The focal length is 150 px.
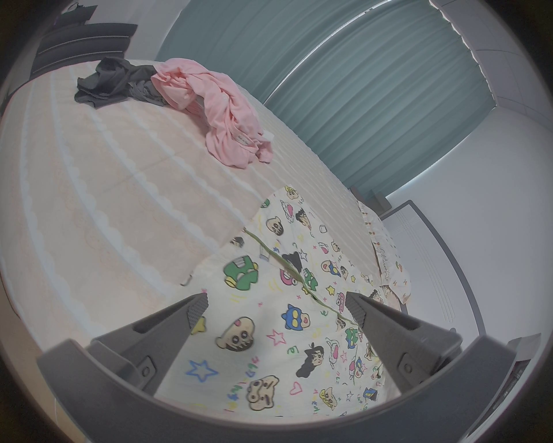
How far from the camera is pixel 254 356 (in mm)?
135

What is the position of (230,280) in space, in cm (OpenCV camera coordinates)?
(-5.6, 7.2, 17.3)

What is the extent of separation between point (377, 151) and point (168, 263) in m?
1.767

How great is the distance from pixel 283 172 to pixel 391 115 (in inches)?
57.04

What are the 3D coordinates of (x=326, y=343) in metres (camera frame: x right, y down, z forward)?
(0.088, 0.210, 0.206)

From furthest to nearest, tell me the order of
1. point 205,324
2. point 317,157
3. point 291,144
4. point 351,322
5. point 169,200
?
point 317,157 > point 291,144 > point 351,322 > point 169,200 > point 205,324

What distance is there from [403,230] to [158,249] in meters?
1.529

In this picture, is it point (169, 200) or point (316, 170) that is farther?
point (316, 170)

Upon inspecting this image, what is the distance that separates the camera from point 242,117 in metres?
0.271

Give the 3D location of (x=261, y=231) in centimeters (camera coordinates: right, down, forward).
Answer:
(-2.4, 1.6, 25.1)

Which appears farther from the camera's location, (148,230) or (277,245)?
(277,245)

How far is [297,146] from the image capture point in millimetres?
846

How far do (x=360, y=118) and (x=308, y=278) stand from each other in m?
1.532

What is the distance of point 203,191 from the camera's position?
224 mm

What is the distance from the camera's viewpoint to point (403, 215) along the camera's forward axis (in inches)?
44.30

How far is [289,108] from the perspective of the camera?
3.919 ft

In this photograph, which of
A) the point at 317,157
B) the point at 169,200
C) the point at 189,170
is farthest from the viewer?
the point at 317,157

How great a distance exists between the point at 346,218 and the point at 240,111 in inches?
24.93

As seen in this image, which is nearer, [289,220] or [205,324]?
[205,324]

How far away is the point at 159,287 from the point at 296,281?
7.64 inches

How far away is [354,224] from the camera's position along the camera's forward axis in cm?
74.8

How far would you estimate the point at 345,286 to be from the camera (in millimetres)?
326

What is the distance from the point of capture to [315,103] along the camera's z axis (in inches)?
43.98
